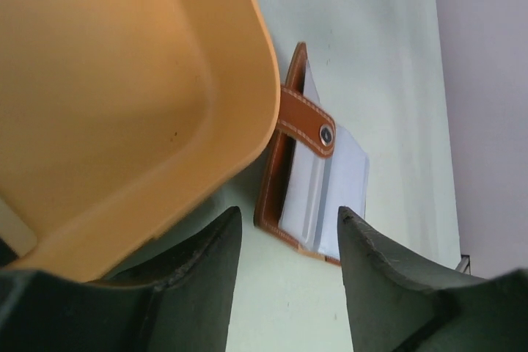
Operator: am I lined up on the card holder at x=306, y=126 to within 1.8 cm
Robot: no
Operator: Give me the side offset to the tray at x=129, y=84, measured from the fingertips. (in cm)
Robot: 6.1 cm left
Operator: How far back from the lens is the card holder? (in cm)
Robot: 14.3 cm
